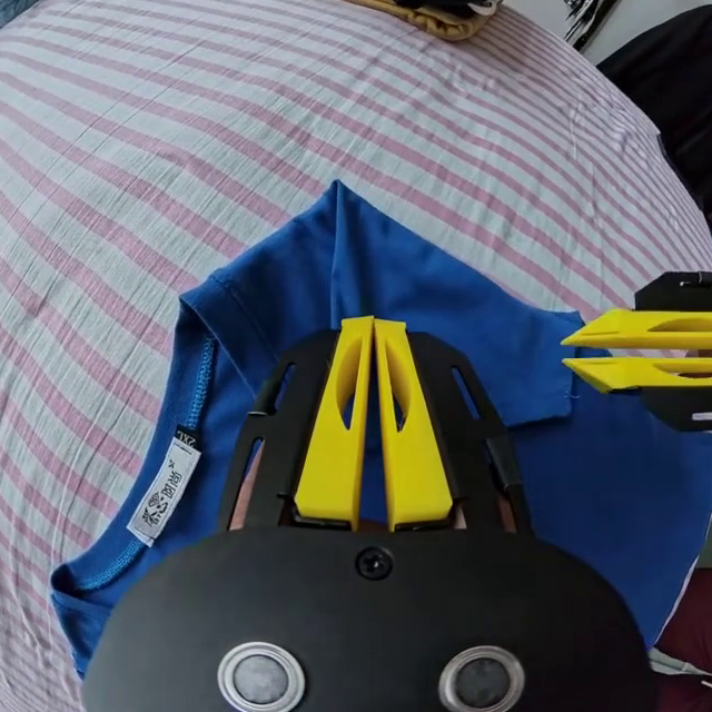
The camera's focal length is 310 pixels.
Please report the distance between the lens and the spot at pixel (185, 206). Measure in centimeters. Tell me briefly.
Estimated at 20 centimeters.
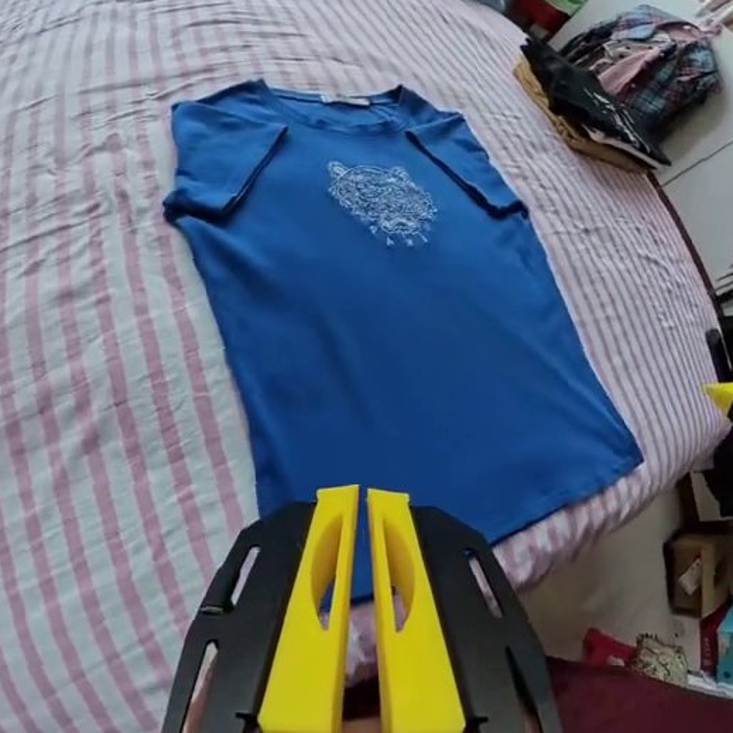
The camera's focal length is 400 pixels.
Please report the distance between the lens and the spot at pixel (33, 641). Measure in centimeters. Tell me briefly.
Estimated at 22 centimeters.
